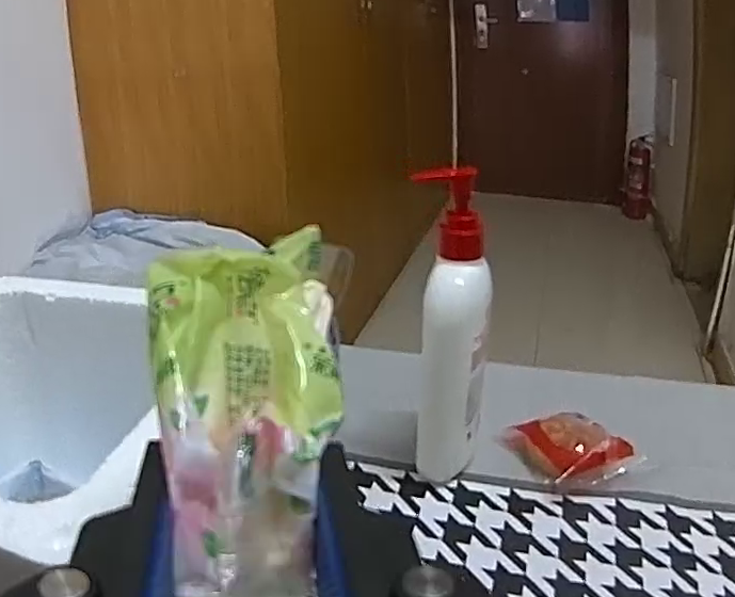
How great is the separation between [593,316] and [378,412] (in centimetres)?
208.8

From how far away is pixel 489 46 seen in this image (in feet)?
11.783

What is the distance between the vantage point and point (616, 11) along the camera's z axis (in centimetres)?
329.7

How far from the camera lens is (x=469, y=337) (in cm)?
38.6

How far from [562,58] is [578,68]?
0.111m

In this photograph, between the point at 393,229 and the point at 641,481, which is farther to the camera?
the point at 393,229

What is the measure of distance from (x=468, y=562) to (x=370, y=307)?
2002 millimetres

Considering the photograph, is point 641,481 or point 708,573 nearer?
point 708,573

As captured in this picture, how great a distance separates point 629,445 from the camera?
0.416 m

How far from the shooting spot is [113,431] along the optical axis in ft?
1.068

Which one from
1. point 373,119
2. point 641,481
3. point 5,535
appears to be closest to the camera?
point 5,535

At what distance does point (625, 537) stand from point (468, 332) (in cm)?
16.6

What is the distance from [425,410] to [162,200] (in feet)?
4.511

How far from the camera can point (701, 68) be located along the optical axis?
7.646 feet

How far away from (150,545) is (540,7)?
3.884 m

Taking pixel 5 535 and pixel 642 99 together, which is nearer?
pixel 5 535

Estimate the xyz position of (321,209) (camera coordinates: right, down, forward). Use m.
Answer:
(-0.123, -0.242, 1.770)

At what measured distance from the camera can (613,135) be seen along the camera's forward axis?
3.588 meters

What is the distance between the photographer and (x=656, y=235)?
3.239m

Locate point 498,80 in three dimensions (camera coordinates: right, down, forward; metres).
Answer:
(0.805, -1.261, 3.654)

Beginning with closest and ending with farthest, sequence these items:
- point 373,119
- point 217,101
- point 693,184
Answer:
point 217,101 < point 373,119 < point 693,184

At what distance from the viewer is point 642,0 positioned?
3.221 meters

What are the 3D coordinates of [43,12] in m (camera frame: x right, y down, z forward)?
(-0.784, -0.728, 1.376)
